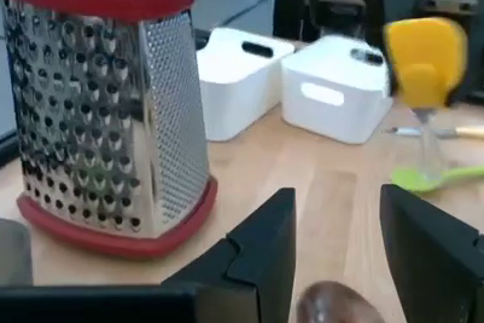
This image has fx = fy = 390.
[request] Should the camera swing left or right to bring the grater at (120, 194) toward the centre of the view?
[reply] left
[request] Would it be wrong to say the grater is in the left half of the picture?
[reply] no
